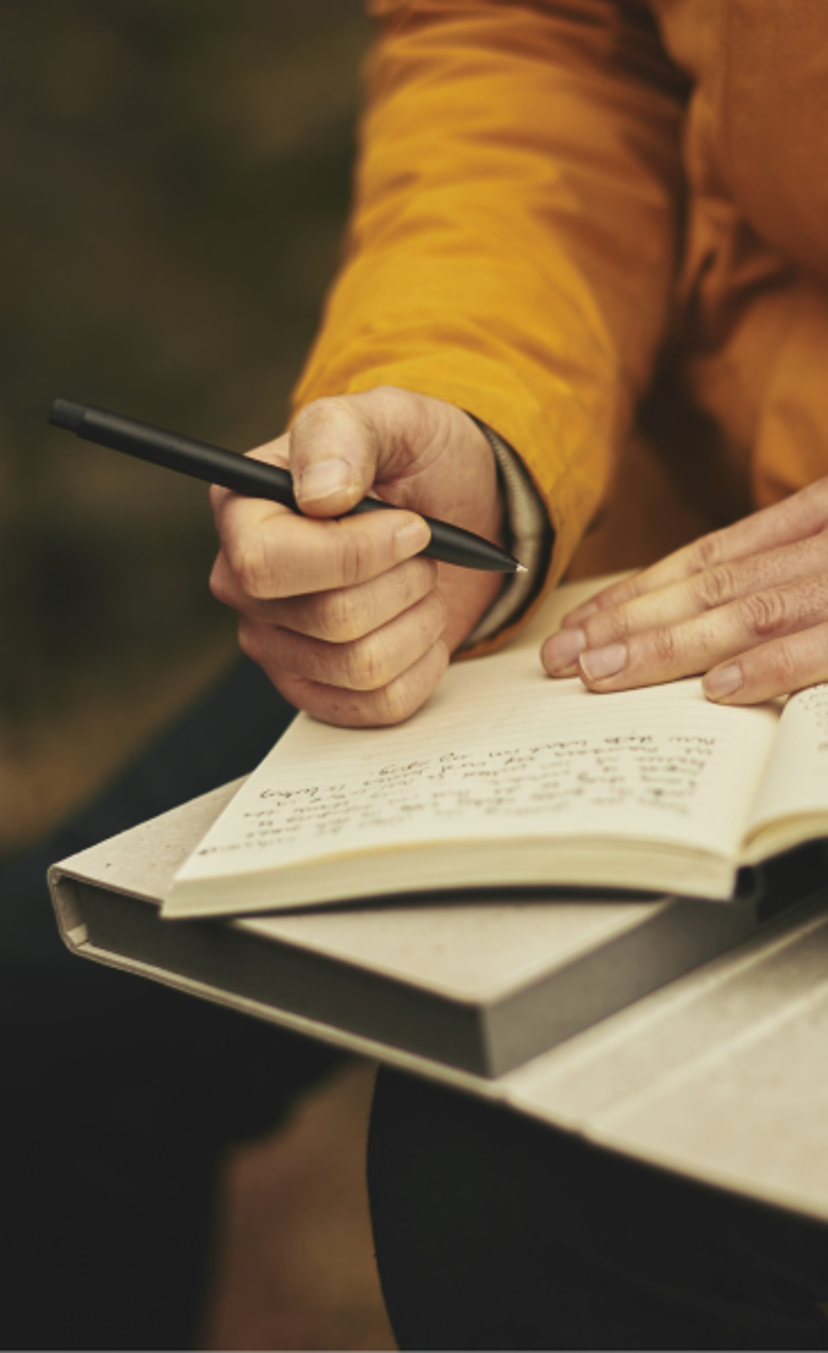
the black pen seen at (253,476), width
Use mm.
9
real length of the black pen seen at (253,476)? Use mm.
130
